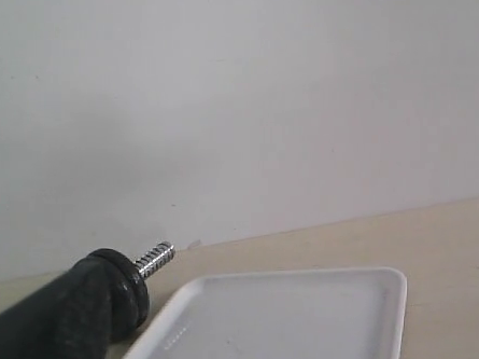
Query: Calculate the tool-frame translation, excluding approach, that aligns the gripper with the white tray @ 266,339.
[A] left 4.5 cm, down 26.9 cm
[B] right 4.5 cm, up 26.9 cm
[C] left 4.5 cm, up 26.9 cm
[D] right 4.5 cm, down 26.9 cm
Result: [A]
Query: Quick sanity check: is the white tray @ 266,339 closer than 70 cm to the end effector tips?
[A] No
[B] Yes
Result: [B]
